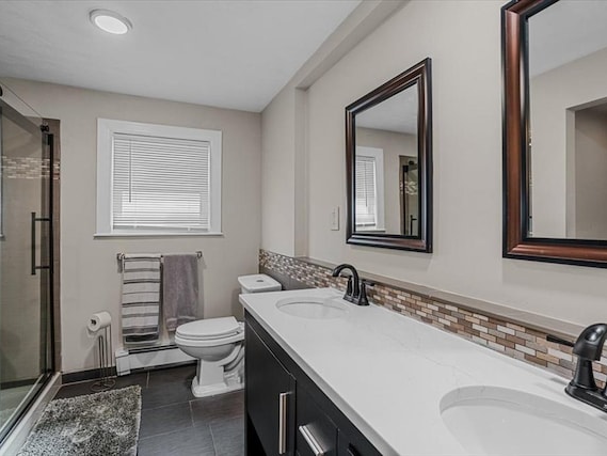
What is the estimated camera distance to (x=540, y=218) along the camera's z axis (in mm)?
943

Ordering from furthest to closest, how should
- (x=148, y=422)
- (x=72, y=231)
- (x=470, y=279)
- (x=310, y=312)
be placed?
1. (x=72, y=231)
2. (x=148, y=422)
3. (x=310, y=312)
4. (x=470, y=279)

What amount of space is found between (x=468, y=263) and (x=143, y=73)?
94.1 inches

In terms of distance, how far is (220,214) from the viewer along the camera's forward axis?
10.2ft

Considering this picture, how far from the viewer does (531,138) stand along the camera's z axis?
37.7 inches

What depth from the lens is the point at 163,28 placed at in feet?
6.09

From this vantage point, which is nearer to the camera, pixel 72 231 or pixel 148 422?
pixel 148 422

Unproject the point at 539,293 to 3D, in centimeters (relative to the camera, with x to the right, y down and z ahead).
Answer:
(66, 18, 95)

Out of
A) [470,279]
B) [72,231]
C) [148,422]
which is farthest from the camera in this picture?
[72,231]

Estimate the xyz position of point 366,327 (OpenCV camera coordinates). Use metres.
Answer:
(0.23, 0.37, 1.27)

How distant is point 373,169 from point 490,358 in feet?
3.26

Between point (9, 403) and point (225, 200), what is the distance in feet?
6.46

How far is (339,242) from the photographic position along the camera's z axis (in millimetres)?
2008

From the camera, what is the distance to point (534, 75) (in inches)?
37.4

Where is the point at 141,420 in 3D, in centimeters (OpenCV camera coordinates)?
(-100, 118, 213)

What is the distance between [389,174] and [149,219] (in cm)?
212

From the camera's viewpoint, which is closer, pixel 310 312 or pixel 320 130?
pixel 310 312

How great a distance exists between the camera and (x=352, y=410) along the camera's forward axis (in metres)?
0.71

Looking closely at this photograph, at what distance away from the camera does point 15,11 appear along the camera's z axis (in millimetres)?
1706

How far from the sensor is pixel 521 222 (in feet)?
3.22

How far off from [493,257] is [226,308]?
98.9 inches

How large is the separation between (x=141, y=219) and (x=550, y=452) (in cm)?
288

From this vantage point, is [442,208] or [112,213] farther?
[112,213]
